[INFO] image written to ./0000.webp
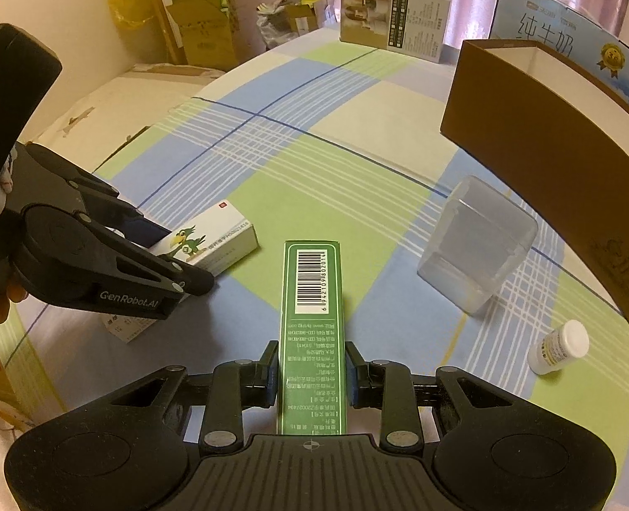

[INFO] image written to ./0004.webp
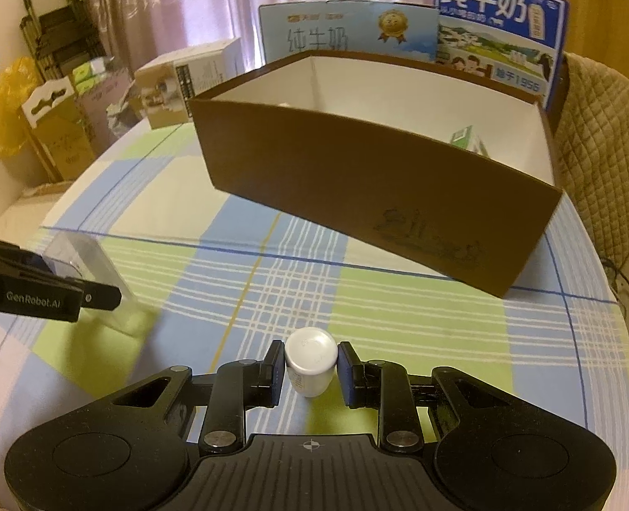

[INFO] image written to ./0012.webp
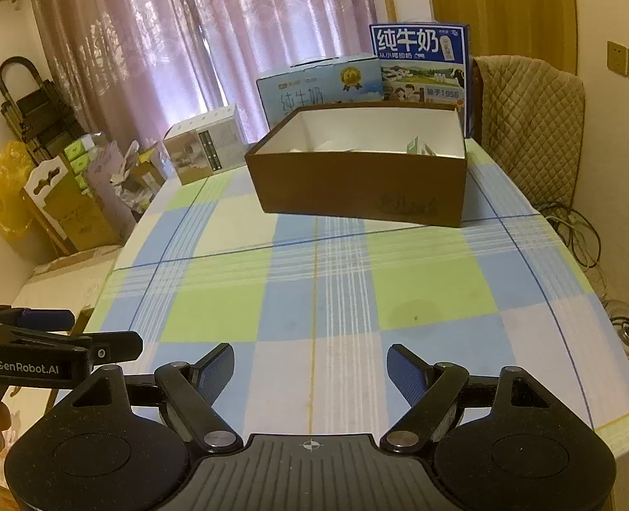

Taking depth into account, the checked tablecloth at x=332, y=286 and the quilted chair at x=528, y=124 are 0.78 meters apart.
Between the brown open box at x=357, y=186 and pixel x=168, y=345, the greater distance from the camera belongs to the brown open box at x=357, y=186.
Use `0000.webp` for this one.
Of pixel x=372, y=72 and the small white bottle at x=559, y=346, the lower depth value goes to the small white bottle at x=559, y=346.
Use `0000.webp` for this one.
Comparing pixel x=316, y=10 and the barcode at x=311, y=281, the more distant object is pixel x=316, y=10.
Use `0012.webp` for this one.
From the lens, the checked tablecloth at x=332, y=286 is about 0.41 meters away.
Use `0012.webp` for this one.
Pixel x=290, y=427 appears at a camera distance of 0.28 meters.
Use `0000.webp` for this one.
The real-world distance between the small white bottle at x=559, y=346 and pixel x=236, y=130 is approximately 0.36 meters.
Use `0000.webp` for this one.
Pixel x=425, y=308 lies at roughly 0.21 meters from the camera.
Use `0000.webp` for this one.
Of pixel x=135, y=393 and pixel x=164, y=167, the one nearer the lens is pixel x=135, y=393.
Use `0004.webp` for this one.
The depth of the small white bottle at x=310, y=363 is 0.13 meters.
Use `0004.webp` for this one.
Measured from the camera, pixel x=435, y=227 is 0.23 meters away.
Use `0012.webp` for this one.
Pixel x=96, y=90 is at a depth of 1.35 meters.
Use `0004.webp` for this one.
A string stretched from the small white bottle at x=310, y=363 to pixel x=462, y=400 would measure 0.07 meters.
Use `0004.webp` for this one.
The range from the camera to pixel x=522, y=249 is 0.20 meters.
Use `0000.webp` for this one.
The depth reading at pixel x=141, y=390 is 0.07 meters.
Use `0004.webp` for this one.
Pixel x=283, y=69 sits 0.39 meters from the camera.
